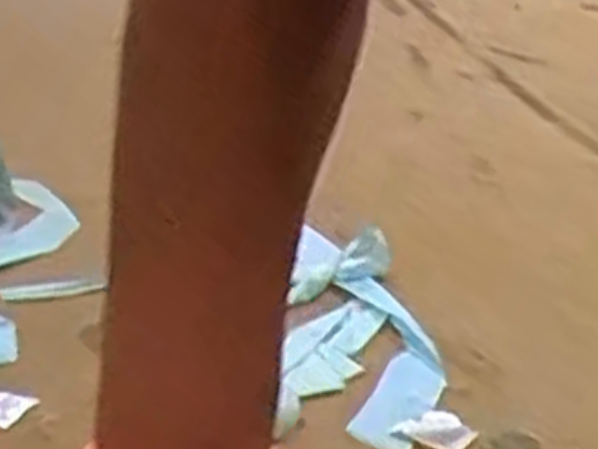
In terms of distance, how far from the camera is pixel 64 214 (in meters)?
1.77

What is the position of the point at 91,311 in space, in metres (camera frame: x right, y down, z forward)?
(-0.262, 0.110, 1.438)

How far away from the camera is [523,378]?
53.55 inches

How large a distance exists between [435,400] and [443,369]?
39 mm

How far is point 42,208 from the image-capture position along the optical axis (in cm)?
174.0

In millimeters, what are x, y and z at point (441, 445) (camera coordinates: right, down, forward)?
(151, 234, 1222)

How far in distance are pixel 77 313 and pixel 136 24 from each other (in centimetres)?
110.6

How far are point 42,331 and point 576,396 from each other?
635 millimetres

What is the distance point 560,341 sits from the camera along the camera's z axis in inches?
56.88

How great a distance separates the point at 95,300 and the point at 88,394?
0.24 metres

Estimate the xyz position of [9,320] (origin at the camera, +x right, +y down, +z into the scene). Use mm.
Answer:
(-354, 118, 1398)

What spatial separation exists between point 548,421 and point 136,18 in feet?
3.39

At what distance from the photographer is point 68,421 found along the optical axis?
1.20m

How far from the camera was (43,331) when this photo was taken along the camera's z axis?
137.8cm

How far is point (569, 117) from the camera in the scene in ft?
7.30

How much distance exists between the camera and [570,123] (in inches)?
87.36

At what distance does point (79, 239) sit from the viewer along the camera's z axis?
67.19 inches

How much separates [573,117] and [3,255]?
1162 mm
